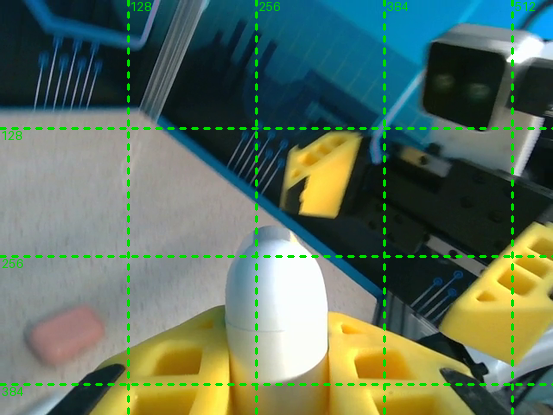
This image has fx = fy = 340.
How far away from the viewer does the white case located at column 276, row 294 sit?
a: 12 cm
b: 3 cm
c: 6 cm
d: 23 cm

c

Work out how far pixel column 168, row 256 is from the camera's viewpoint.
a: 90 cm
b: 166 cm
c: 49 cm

c

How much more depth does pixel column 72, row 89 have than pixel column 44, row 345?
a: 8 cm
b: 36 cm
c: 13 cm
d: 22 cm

b

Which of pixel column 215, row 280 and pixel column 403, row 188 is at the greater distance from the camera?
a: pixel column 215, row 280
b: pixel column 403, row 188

a

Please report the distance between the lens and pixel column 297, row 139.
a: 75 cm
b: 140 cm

a

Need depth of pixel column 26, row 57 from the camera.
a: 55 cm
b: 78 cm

a

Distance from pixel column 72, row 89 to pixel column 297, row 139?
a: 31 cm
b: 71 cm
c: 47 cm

c

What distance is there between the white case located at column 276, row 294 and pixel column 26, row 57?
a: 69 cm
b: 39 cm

a

